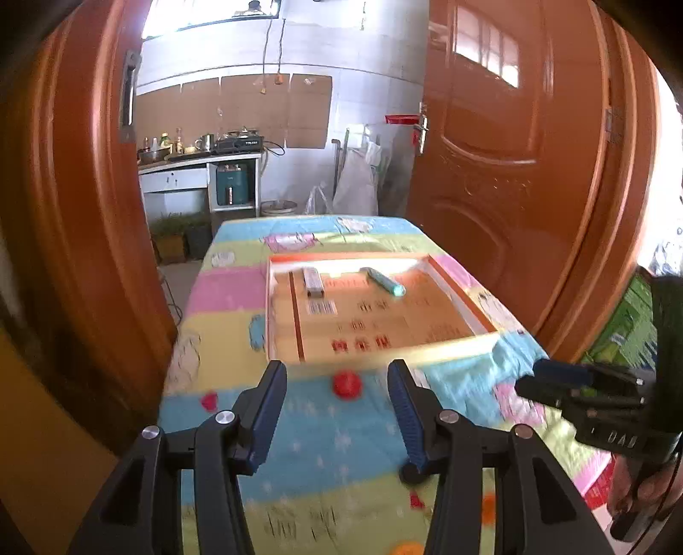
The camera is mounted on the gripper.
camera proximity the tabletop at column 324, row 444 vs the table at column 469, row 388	tabletop
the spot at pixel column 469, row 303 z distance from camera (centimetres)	37
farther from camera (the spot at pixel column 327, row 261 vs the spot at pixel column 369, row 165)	spot at pixel column 369, row 165
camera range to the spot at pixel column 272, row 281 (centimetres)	40
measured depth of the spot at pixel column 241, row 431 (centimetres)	7
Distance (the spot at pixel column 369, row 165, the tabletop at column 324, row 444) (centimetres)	151
